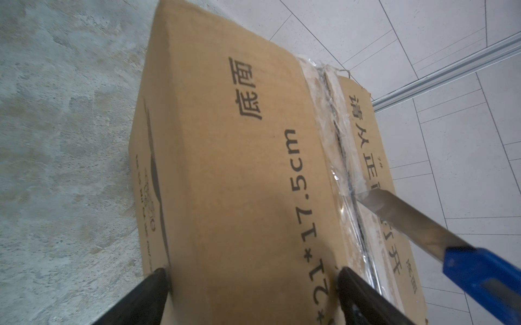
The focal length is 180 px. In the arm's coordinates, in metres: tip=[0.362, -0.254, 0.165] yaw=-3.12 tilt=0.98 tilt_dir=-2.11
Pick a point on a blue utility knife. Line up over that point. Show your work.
Blue utility knife: at (454, 253)
Going straight down, the gripper lands at: (250, 278)
Gap right in the picture ≈ 0.070 m
Gap up in the picture ≈ 0.011 m
Picture right, in the arm's axes = (cos(yaw), sin(yaw)) = (cos(-3.12), sin(-3.12)) = (-1.000, -0.022)
Picture up, in the arm's axes = (-sin(yaw), cos(yaw)) = (0.022, -1.000)
Move = gap right × picture right + gap up × picture up = 0.070 × (-1.000, -0.022) + 0.011 × (0.022, -1.000) = (-0.070, -0.013) m
Target = tip + move = (0.362, -0.254) + (-0.070, -0.013) = (0.292, -0.267) m
Distance to move = √((-0.070)² + (-0.013)²) = 0.071 m
Lined up already (within 0.02 m)? 0.071 ≥ 0.02, so no
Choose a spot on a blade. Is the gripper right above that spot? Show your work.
Blade: at (440, 236)
Going straight down, the gripper lands at: (250, 278)
Gap right in the picture ≈ 0.070 m
Gap up in the picture ≈ 0.018 m
Picture right, in the arm's axes = (cos(yaw), sin(yaw)) = (cos(-3.12), sin(-3.12)) = (-1.000, -0.022)
Picture up, in the arm's axes = (-sin(yaw), cos(yaw)) = (0.022, -1.000)
Move = gap right × picture right + gap up × picture up = 0.070 × (-1.000, -0.022) + 0.018 × (0.022, -1.000) = (-0.070, -0.020) m
Target = tip + move = (0.362, -0.254) + (-0.070, -0.020) = (0.292, -0.274) m
Distance to move = √((-0.070)² + (-0.020)²) = 0.073 m
Lined up (within 0.02 m)? 0.073 ≥ 0.02, so no
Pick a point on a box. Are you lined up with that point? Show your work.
Box: at (241, 226)
Going straight down, the gripper lands at: (250, 278)
Gap right in the picture ≈ -0.025 m
Gap up in the picture ≈ 0.023 m
Picture right, in the arm's axes = (cos(yaw), sin(yaw)) = (cos(-3.12), sin(-3.12)) = (-1.000, -0.022)
Picture up, in the arm's axes = (-sin(yaw), cos(yaw)) = (0.022, -1.000)
Move = gap right × picture right + gap up × picture up = -0.025 × (-1.000, -0.022) + 0.023 × (0.022, -1.000) = (0.026, -0.022) m
Target = tip + move = (0.362, -0.254) + (0.026, -0.022) = (0.388, -0.276) m
Distance to move = √(0.026² + (-0.022)²) = 0.034 m
Lined up (within 0.02 m)? 0.034 ≥ 0.02, so no
